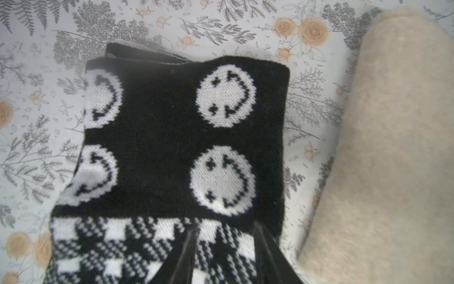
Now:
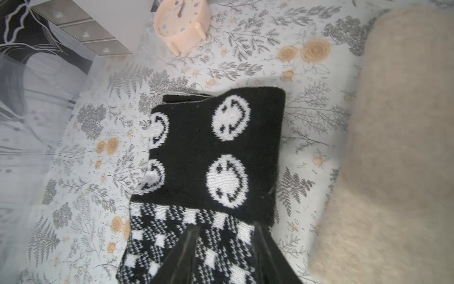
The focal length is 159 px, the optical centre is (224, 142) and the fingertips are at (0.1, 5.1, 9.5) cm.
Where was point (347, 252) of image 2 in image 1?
[346, 251]
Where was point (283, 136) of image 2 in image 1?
[283, 126]
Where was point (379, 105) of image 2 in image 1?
[379, 104]
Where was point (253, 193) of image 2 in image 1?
[263, 198]
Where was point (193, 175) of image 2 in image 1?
[168, 172]
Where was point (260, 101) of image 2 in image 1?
[267, 80]
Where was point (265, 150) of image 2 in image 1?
[275, 144]
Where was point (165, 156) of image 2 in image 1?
[117, 142]
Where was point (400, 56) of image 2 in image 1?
[401, 58]
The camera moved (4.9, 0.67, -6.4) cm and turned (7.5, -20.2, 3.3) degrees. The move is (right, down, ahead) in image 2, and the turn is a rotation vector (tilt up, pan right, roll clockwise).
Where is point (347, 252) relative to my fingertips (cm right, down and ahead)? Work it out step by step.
Same point in image 1: (346, 251)
Lens distortion: small
With the camera's turn undone = (346, 251) rotated by (-7.5, 20.2, -3.3) degrees = (526, 346)
Disparity in x = 526 - 347 = 179 px
Pixels from centre = 526 - 224 = 302 px
Depth = (focal length × move right - pixels from centre × move ahead) / disparity = (159 × 4.9 - 302 × (-6.4)) / 179 = (779.1 - (-1932.8)) / 179 = 2711.9 / 179 = 15.2 cm
Right of the camera ≈ 11.8 cm
Down from the camera ≈ 9.9 cm
Offset = (right, down, depth) - fingertips = (11.8, 9.9, 15.2) - (0.1, 5.1, 9.5) = (11.7, 4.8, 5.7) cm
Between the fingers? no
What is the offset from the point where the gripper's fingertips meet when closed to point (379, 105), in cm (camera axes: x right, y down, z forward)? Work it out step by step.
Same point in image 1: (379, 104)
Lens distortion: small
With the camera's turn undone = (379, 104) rotated by (-7.5, 20.2, -3.3) degrees = (540, 93)
Disparity in x = 540 - 379 = 161 px
Pixels from centre = 540 - 224 = 316 px
Depth = (focal length × move right - pixels from centre × move ahead) / disparity = (159 × 4.9 - 316 × (-6.4)) / 161 = (779.1 - (-2022.4)) / 161 = 2801.5 / 161 = 17.4 cm
Right of the camera ≈ 17.0 cm
Down from the camera ≈ -3.8 cm
Offset = (right, down, depth) - fingertips = (17.0, -3.8, 17.4) - (0.1, 5.1, 9.5) = (16.9, -8.9, 7.9) cm
Between the fingers? no
